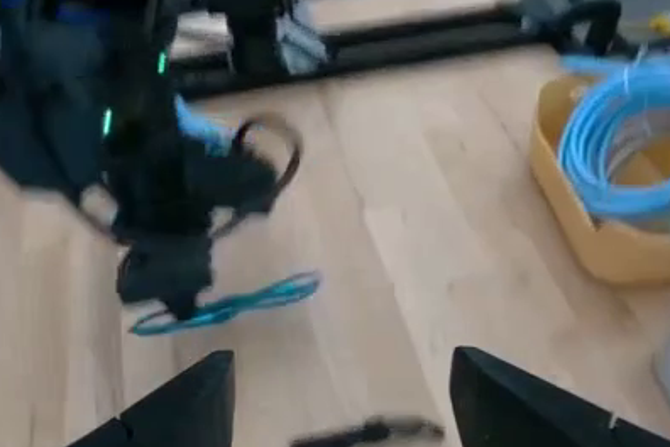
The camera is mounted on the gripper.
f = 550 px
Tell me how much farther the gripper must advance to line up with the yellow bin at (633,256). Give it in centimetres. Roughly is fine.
Still 31 centimetres.
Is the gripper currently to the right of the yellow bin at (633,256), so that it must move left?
no
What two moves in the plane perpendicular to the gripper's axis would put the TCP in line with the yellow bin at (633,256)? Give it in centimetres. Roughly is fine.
It's 26 centimetres right and 8 centimetres down in the gripper's frame.
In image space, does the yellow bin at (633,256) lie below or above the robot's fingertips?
The yellow bin at (633,256) appears above the robot's fingertips in the picture.
